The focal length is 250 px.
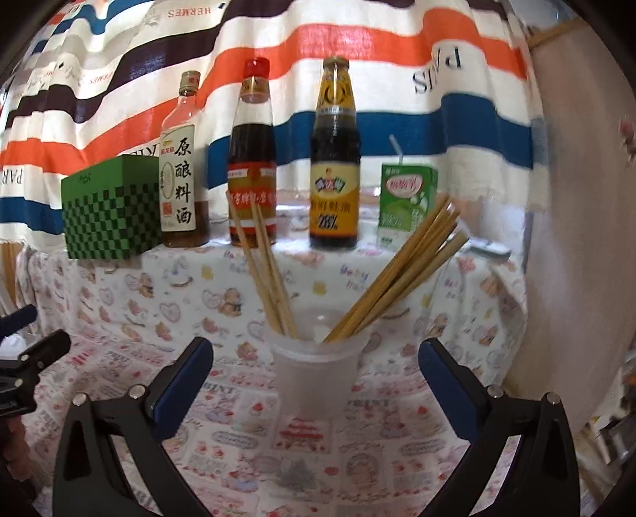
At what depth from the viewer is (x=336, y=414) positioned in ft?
0.706

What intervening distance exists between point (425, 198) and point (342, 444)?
268 mm

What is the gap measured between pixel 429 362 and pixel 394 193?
224mm

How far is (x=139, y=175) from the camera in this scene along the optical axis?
23.5cm

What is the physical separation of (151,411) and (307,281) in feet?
0.720

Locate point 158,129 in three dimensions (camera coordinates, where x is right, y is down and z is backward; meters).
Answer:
(-0.277, -0.244, -0.309)

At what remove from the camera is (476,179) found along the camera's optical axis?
7.66 inches

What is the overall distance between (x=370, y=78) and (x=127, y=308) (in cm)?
47.5

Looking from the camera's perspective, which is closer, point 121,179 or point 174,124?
point 121,179

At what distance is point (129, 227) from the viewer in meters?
0.234

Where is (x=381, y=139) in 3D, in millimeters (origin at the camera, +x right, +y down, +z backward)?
(86, -169, -280)

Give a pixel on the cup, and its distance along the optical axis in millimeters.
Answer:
(315, 370), 181 millimeters

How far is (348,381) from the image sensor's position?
20.6cm

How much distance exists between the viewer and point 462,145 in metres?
0.192

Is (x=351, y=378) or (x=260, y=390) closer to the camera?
(x=351, y=378)

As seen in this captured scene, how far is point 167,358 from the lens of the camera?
0.278 m

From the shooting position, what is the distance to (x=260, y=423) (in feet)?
0.657

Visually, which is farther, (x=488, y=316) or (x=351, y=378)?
(x=488, y=316)
